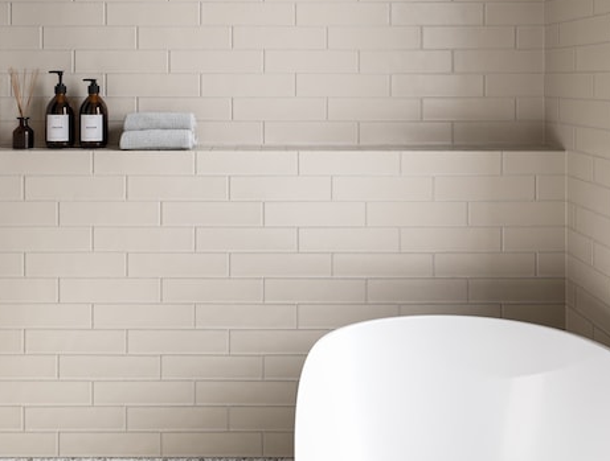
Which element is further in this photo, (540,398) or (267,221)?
(267,221)

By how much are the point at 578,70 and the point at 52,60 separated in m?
2.00

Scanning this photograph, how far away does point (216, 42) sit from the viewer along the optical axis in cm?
334

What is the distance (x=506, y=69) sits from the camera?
343cm

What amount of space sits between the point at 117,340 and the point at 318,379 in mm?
1012

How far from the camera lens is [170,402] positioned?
10.7 feet

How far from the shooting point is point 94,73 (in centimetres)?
334

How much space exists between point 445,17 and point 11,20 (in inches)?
67.5

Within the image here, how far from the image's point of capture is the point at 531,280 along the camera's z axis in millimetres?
3301

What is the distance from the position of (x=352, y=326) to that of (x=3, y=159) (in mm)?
1439

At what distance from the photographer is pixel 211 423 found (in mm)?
3292

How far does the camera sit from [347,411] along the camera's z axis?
8.70ft

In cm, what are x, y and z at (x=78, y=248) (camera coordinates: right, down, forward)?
(-85, 7, 318)

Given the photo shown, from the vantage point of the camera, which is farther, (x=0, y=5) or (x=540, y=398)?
(x=0, y=5)

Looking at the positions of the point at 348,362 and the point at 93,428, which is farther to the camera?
the point at 93,428

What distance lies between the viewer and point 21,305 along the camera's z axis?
3.19 m

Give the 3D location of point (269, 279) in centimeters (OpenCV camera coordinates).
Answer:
(-14, 18, 324)

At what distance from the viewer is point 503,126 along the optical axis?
3457mm

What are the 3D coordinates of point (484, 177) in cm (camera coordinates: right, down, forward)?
(67, -20, 324)

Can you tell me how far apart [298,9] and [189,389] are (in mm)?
1534

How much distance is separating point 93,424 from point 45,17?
62.7 inches
